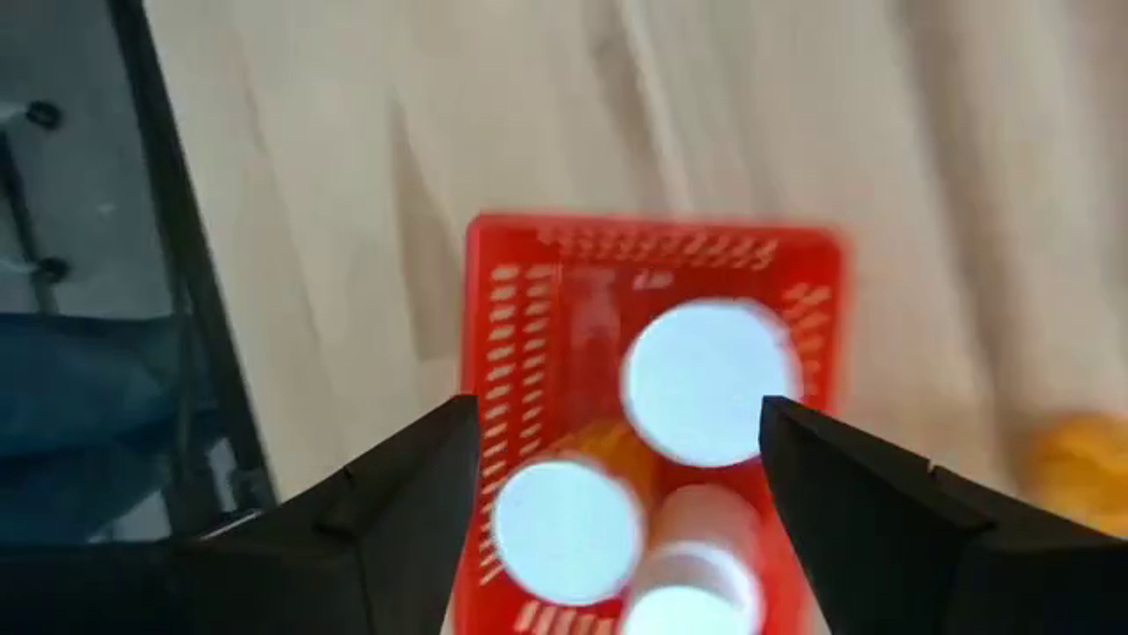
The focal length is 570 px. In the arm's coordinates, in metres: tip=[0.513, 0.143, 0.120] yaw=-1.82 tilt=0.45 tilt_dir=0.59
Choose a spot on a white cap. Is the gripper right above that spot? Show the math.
White cap: at (711, 355)
Going straight down, the gripper lands at: (673, 377)
Error right in the image: about 0.010 m
Error up in the image: about 0.007 m
Image right, in the arm's axes = (cos(yaw), sin(yaw)) = (cos(-1.82), sin(-1.82)) = (-0.247, -0.969)
Image up, in the arm's axes = (-sin(yaw), cos(yaw)) = (0.969, -0.247)
Move = error right * image right + error up * image up = 0.010 * (-0.247, -0.969) + 0.007 * (0.969, -0.247) = (0.004, -0.011) m
New position = tip + move = (0.513, 0.143) + (0.004, -0.011) = (0.517, 0.132) m
Length of the move = sqrt(0.004^2 + (-0.011)^2) = 0.012 m
Lined up (within 0.02 m)? 0.012 < 0.02, so yes
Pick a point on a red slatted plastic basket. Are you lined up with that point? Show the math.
Red slatted plastic basket: at (788, 276)
Going straight down, the gripper lands at: (673, 377)
Error right in the image: about 0.029 m
Error up in the image: about 0.028 m
Image right, in the arm's axes = (cos(yaw), sin(yaw)) = (cos(-1.82), sin(-1.82)) = (-0.247, -0.969)
Image up, in the arm's axes = (-sin(yaw), cos(yaw)) = (0.969, -0.247)
Move = error right * image right + error up * image up = 0.029 * (-0.247, -0.969) + 0.028 * (0.969, -0.247) = (0.020, -0.035) m
New position = tip + move = (0.513, 0.143) + (0.020, -0.035) = (0.533, 0.108) m
Length of the move = sqrt(0.020^2 + (-0.035)^2) = 0.040 m
Lined up (within 0.02 m)? 0.040 >= 0.02, so no
